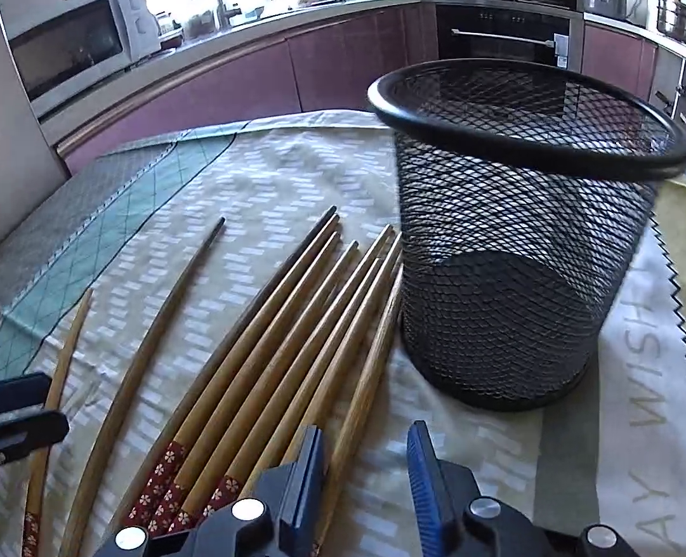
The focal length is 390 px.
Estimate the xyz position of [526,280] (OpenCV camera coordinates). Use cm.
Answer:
(4.3, -0.1, 8.6)

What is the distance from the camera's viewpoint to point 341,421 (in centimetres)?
12.9

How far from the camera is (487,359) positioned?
0.111 metres

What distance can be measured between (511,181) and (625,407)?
0.106 meters

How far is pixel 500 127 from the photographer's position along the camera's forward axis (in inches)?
4.67

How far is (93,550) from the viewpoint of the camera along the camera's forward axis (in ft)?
0.329

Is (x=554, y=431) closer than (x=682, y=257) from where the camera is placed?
Yes

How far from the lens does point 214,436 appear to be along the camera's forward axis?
0.424 feet

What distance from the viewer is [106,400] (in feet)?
0.502

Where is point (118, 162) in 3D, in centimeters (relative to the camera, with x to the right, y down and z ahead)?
(-26.6, -14.9, 39.9)

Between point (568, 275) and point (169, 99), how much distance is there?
0.805 metres

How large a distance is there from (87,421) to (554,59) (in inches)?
93.85

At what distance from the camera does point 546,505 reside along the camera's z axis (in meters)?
0.091

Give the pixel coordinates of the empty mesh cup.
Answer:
[519, 258]

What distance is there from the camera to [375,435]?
0.123 m

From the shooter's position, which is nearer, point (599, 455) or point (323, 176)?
point (599, 455)

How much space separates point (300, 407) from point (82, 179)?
44.9 cm

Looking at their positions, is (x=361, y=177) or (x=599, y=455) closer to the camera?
(x=599, y=455)
